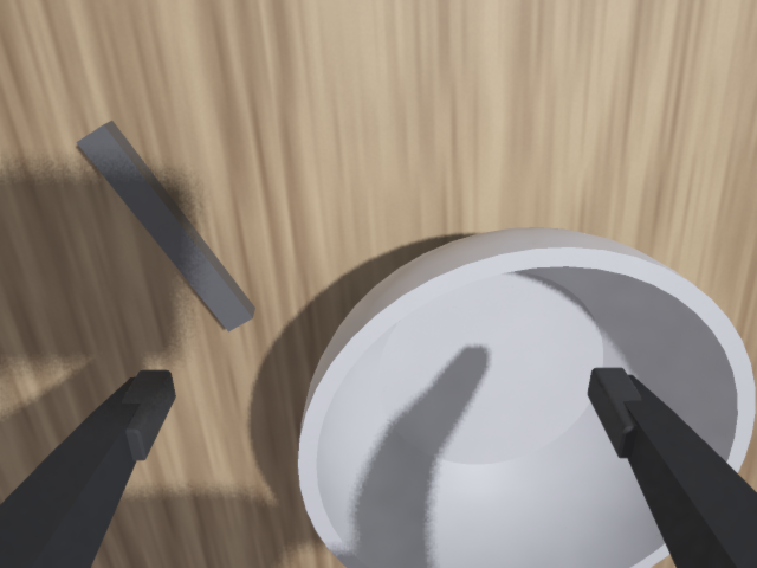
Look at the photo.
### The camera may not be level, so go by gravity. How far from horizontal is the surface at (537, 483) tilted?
47 deg

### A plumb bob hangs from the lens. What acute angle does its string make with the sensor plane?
65 deg

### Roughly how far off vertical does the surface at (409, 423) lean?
90 deg

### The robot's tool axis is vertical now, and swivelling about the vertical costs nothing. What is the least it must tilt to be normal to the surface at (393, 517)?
68 deg

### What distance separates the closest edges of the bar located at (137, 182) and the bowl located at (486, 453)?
1 inch

